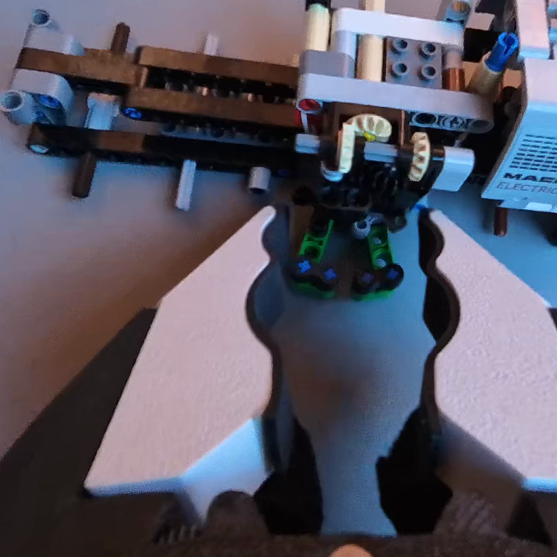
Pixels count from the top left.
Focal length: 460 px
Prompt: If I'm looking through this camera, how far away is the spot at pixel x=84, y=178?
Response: 162 millimetres

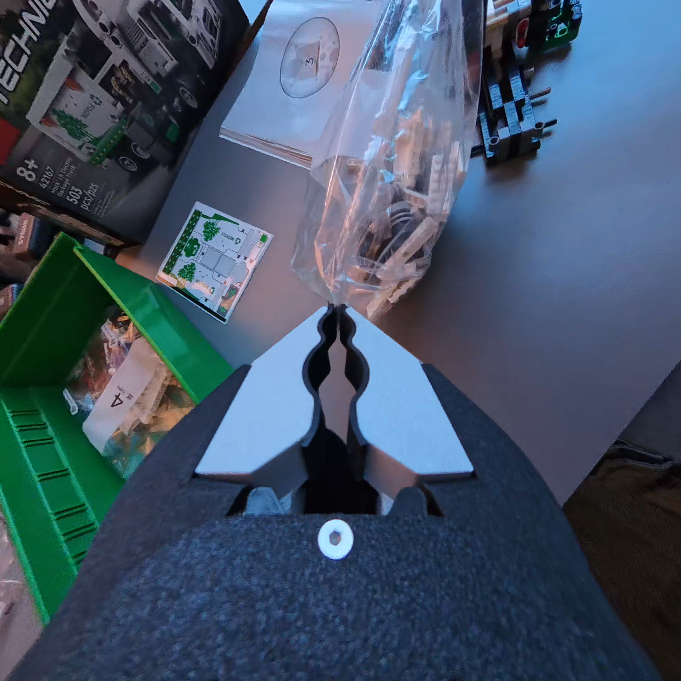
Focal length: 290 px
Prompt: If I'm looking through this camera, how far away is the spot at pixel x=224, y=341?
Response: 329 millimetres

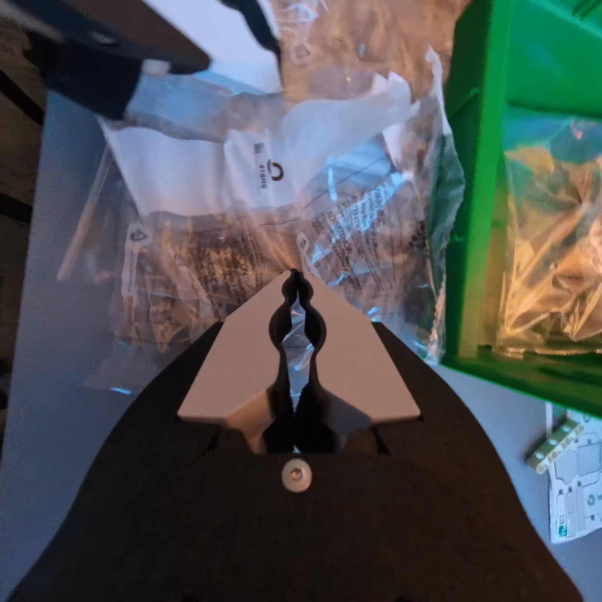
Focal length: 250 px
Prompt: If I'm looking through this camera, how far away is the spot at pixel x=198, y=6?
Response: 87 millimetres

